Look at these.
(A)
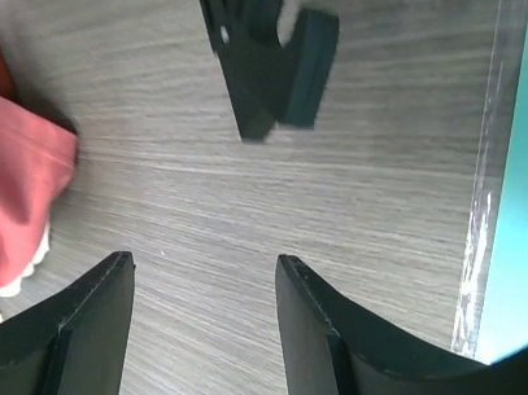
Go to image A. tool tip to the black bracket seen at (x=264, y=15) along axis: 4.5 centimeters
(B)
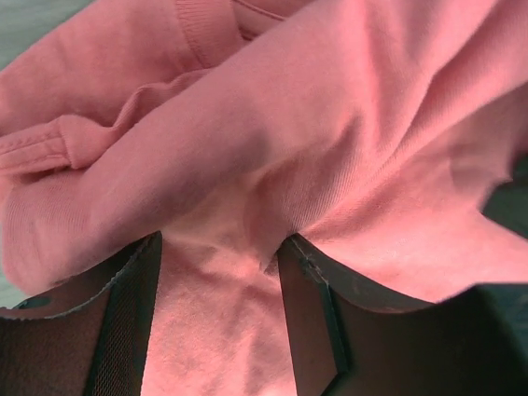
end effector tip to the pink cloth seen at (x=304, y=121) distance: 5.9 centimeters
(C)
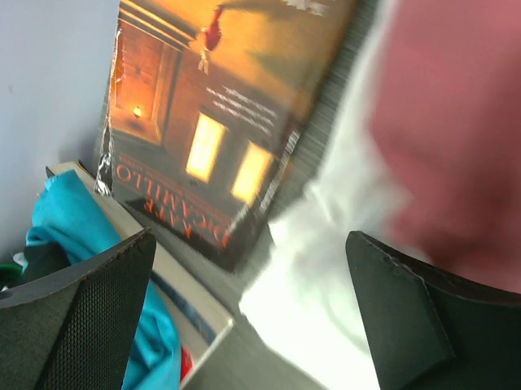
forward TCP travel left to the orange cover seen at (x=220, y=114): 8.1 centimeters
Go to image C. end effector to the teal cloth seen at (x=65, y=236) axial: 5.4 centimeters
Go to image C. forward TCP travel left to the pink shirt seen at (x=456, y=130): 2.4 centimeters
